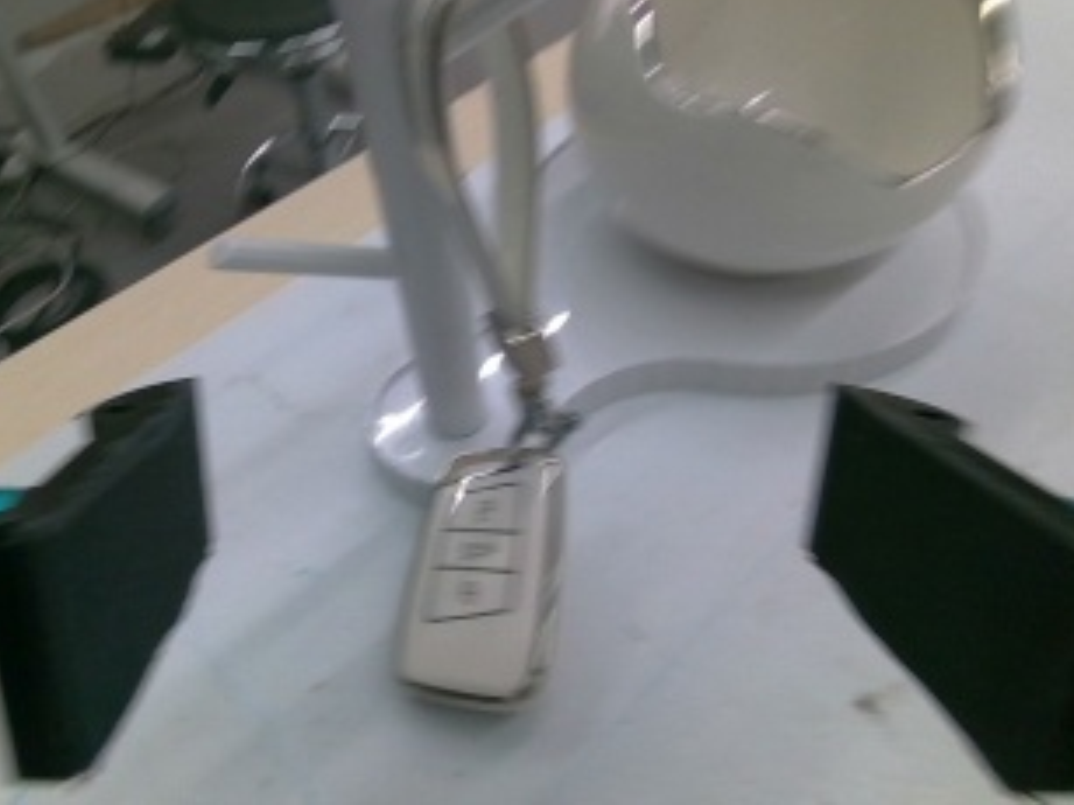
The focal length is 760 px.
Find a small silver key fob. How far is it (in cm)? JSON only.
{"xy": [477, 638], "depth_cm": 19.6}
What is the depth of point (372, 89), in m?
0.156
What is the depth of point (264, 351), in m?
0.294
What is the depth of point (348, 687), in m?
0.205
